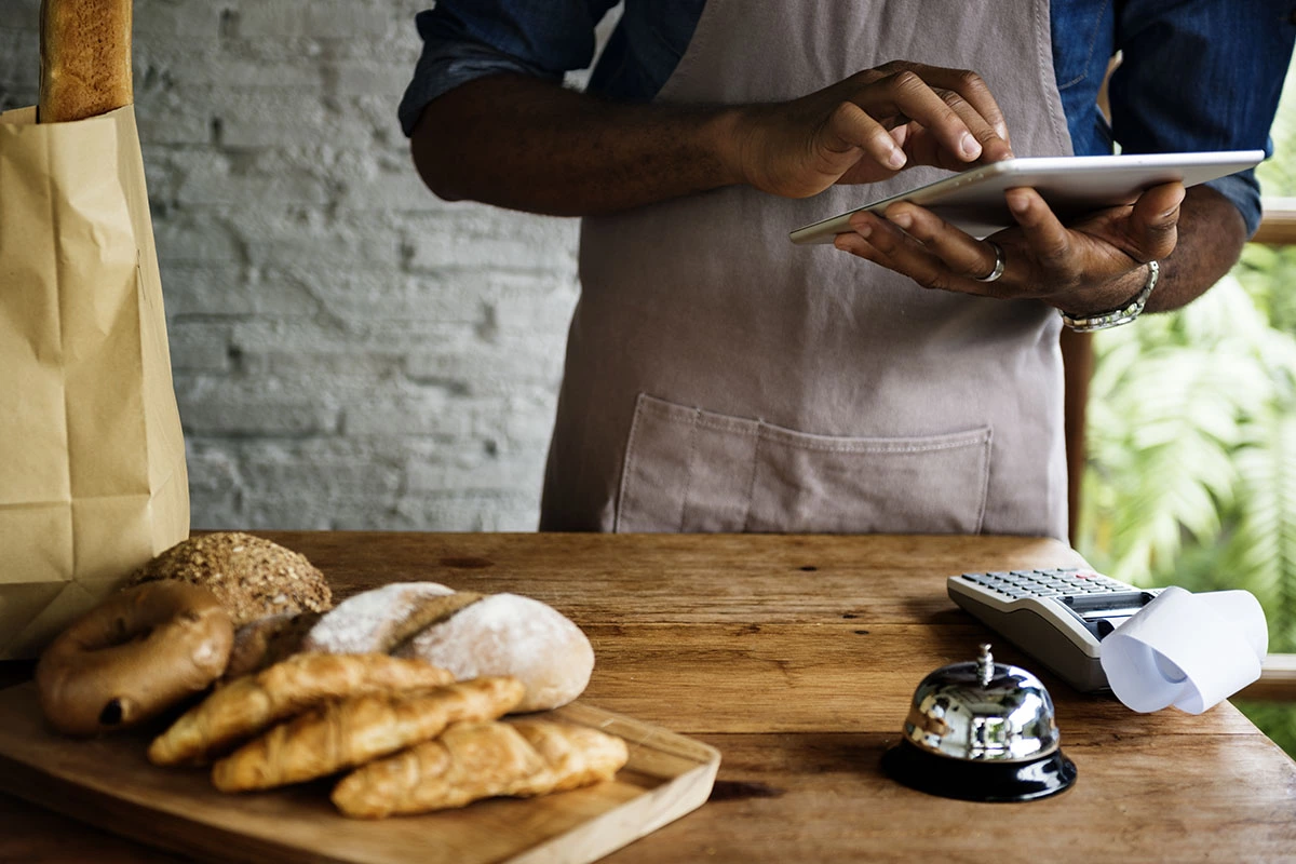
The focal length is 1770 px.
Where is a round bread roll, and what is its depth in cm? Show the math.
Location: (466, 636)
Edges: (328, 612), (592, 660)
Size in pixels = √((592 − 328)² + (660 − 612)²) = 268 px
True size ≈ 12.1 cm
Distance = focal length × true size / size in pixels = 1770 × 12.1 / 268 = 79.9 cm
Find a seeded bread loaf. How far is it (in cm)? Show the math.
Location: (242, 576)
Edges: (151, 559), (331, 593)
Size in pixels = √((331 − 151)² + (593 − 559)²) = 183 px
True size ≈ 8.9 cm
Distance = focal length × true size / size in pixels = 1770 × 8.9 / 183 = 86.1 cm
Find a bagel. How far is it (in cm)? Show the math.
Location: (132, 657)
Edges: (41, 703), (228, 612)
Size in pixels = √((228 − 41)² + (703 − 612)²) = 208 px
True size ≈ 8.9 cm
Distance = focal length × true size / size in pixels = 1770 × 8.9 / 208 = 75.7 cm
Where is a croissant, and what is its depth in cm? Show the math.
Location: (359, 733)
Edges: (212, 778), (520, 684)
Size in pixels = √((520 − 212)² + (778 − 684)²) = 322 px
True size ≈ 12.7 cm
Distance = focal length × true size / size in pixels = 1770 × 12.7 / 322 = 69.8 cm
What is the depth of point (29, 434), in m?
0.87
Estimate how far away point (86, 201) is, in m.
0.87
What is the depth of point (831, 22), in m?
1.27
